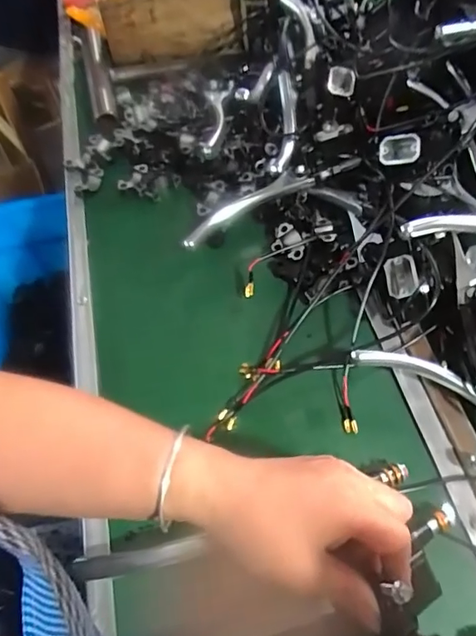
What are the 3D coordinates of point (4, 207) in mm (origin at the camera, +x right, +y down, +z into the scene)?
(-353, -169, 786)

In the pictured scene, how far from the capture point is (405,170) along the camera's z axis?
0.445m

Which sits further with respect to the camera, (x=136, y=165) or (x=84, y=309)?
(x=136, y=165)

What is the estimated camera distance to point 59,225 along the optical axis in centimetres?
81.3

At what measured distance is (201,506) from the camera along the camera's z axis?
0.276 meters

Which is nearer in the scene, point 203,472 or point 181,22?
point 203,472

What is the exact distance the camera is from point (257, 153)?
1.743 feet

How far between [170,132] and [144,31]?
213 millimetres

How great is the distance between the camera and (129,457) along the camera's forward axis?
295mm

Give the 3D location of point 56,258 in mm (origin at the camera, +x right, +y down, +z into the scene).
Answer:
(-304, -101, 864)

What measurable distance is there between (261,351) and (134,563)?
191mm

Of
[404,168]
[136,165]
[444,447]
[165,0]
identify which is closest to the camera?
[444,447]

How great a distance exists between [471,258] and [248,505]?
31.9 centimetres

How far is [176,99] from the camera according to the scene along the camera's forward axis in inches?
23.98

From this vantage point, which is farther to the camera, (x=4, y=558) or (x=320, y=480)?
(x=320, y=480)

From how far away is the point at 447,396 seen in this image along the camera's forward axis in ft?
1.280

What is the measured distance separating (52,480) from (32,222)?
1.983 feet

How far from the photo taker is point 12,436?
0.993 ft

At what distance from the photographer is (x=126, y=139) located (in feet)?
1.960

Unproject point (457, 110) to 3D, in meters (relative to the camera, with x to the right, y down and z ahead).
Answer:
(0.196, -0.184, 0.427)

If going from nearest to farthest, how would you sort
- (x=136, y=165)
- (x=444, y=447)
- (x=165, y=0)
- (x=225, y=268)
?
(x=444, y=447)
(x=225, y=268)
(x=136, y=165)
(x=165, y=0)

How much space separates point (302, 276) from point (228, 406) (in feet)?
0.472

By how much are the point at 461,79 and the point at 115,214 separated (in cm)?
38.5
